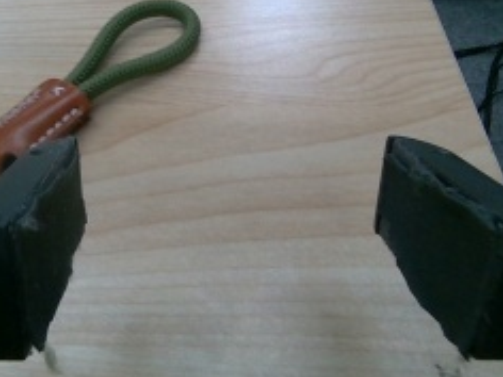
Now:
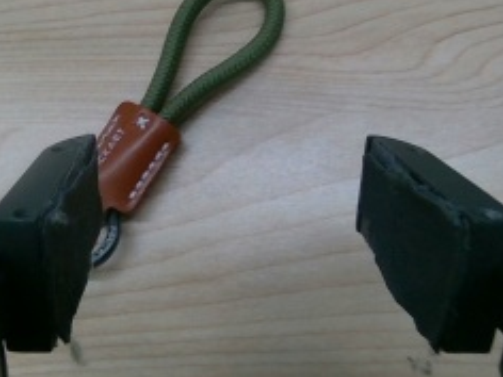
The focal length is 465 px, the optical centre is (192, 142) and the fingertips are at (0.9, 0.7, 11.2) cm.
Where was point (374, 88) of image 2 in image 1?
[271, 88]
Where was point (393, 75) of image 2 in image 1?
[288, 80]
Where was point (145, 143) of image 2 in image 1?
[59, 108]
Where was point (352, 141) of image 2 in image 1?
[250, 125]
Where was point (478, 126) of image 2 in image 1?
[360, 118]
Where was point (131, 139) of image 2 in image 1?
[46, 104]
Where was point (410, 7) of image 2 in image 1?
[306, 36]
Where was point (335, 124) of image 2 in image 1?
[235, 112]
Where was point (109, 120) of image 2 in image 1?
[30, 92]
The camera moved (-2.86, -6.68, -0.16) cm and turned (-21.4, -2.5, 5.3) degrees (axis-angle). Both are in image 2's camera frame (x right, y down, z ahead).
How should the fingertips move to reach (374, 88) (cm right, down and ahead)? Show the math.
In image 1: (271, 88)
Lens distortion: small
Without the rotation = (271, 88) rotated by (21.4, 2.5, -5.3) degrees = (289, -116)
Shift in y = -116 - 88 = -204 px
Pixels from centre = -116 - 142 = -258 px
Depth = (focal length * move down - pixels from centre * move ahead) / shift = (465 * (-6.68) - (-258) * (-0.16)) / (-204) = (-3106.2 - 41.28) / (-204) = -3147.48 / (-204) = 15.4 cm
Right of the camera = (x - centre x) * depth / focal length = (374 - 192) * 15.4 / 465 = 6.0 cm
Down from the camera = (y - centre y) * depth / focal length = (88 - 142) * 15.4 / 465 = -1.8 cm
Offset = (right, down, depth) - fingertips = (6.0, -1.8, 15.4) - (0.9, 0.7, 11.2) = (5.1, -2.5, 4.2) cm
Between the fingers? no
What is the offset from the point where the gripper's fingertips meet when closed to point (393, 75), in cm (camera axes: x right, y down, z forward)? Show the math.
In image 1: (288, 80)
Lens distortion: small
Without the rotation = (288, 80) rotated by (21.4, 2.5, -5.3) degrees = (308, -129)
Shift in y = -129 - 75 = -204 px
Pixels from centre = -129 - 142 = -271 px
Depth = (focal length * move down - pixels from centre * move ahead) / shift = (465 * (-6.68) - (-271) * (-0.16)) / (-204) = (-3106.2 - 43.36) / (-204) = -3149.56 / (-204) = 15.4 cm
Right of the camera = (x - centre x) * depth / focal length = (393 - 192) * 15.4 / 465 = 6.7 cm
Down from the camera = (y - centre y) * depth / focal length = (75 - 142) * 15.4 / 465 = -2.2 cm
Offset = (right, down, depth) - fingertips = (6.7, -2.2, 15.4) - (0.9, 0.7, 11.2) = (5.8, -2.9, 4.2) cm
Between the fingers? no
